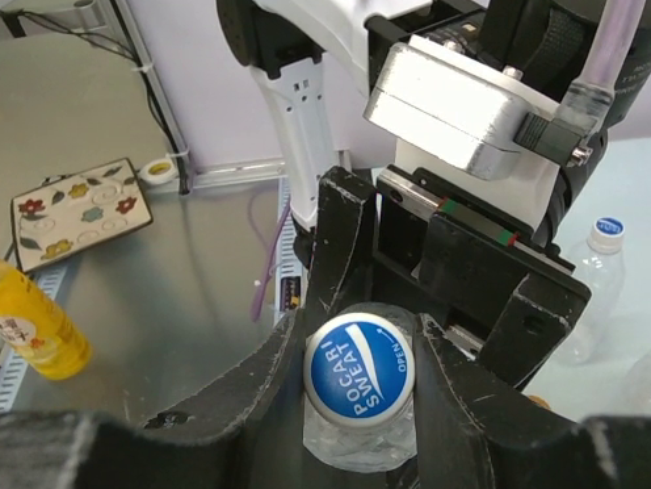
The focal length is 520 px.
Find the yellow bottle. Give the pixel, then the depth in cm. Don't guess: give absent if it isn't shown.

column 21, row 318, 60.2 cm

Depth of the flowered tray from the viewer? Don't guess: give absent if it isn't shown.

91.6 cm.

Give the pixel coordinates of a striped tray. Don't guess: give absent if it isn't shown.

absent

